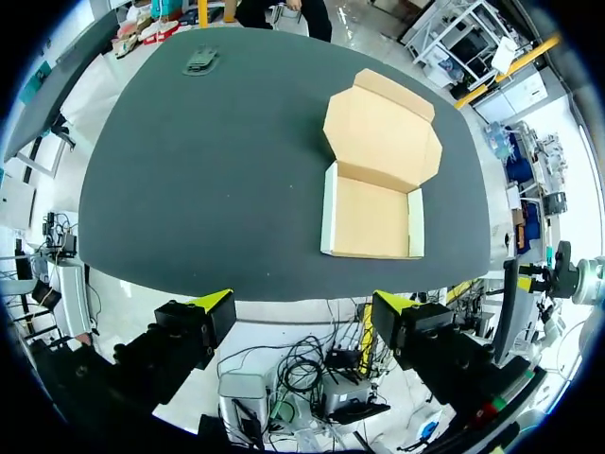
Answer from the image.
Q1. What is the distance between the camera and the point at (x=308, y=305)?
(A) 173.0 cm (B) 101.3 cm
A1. B

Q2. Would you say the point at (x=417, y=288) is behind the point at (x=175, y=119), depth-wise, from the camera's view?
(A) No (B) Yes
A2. B

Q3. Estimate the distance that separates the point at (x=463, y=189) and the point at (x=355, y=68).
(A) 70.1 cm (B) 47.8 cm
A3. B

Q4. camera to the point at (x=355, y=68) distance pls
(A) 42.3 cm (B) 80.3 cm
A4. A

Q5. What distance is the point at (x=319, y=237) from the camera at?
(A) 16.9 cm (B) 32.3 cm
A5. B

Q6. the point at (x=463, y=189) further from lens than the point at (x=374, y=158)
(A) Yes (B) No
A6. A

